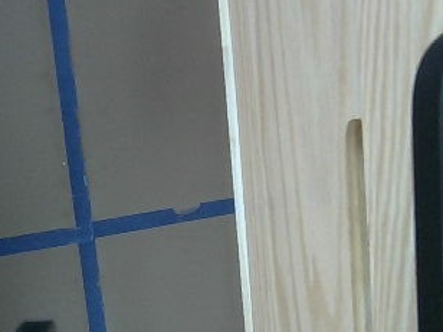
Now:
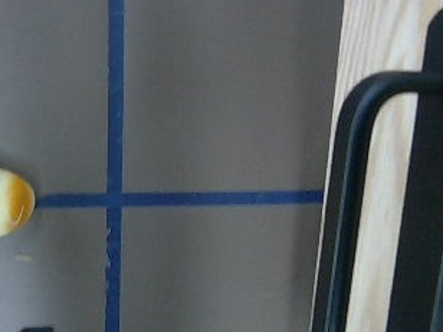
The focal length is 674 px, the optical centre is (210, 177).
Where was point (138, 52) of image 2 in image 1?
out of view
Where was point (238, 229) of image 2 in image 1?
out of view
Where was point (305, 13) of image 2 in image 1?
out of view
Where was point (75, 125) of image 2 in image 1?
out of view
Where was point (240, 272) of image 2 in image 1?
out of view
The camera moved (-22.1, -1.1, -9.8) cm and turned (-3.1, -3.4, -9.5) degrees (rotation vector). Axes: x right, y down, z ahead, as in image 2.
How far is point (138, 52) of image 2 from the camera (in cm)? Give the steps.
In image 1: out of view, so can't triangulate
Depth: about 42.0 cm
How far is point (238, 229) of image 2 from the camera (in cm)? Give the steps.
In image 1: out of view, so can't triangulate
Depth: about 45.9 cm
